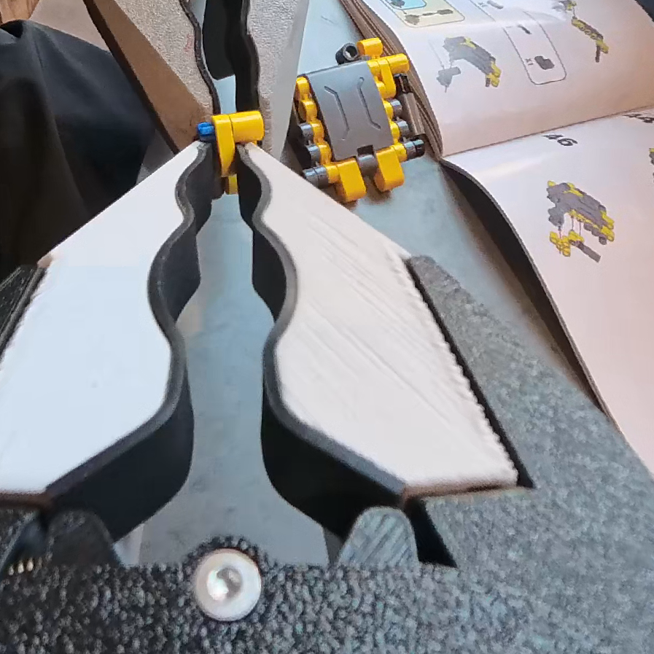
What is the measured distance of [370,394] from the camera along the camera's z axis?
0.079 metres

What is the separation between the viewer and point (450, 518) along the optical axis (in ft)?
0.227

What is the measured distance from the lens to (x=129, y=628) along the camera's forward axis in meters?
0.053

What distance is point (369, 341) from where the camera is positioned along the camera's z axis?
0.281 ft

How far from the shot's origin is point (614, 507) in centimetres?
7.3

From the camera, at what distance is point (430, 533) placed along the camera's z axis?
2.68 inches
